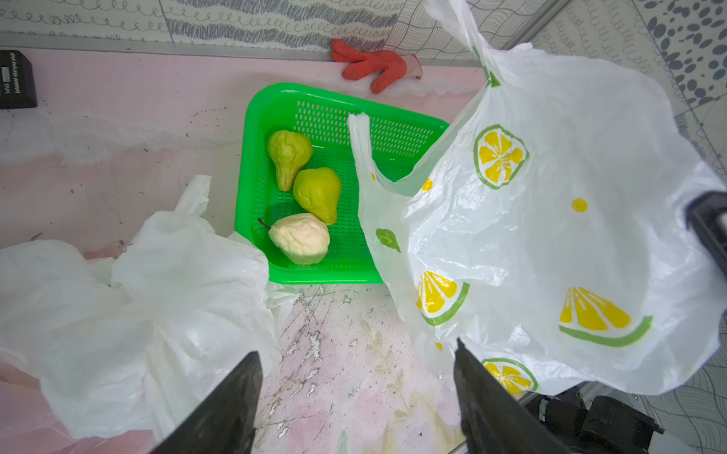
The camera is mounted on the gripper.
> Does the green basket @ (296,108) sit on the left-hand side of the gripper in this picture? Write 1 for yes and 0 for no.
1
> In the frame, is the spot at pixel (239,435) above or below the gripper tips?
below
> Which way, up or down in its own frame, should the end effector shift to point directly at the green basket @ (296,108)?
up
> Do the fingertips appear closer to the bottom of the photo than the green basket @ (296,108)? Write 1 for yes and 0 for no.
1
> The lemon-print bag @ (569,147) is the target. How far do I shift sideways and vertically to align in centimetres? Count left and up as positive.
-17.5, 4.4
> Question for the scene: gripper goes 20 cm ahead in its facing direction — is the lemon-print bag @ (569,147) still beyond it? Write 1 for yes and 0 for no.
0
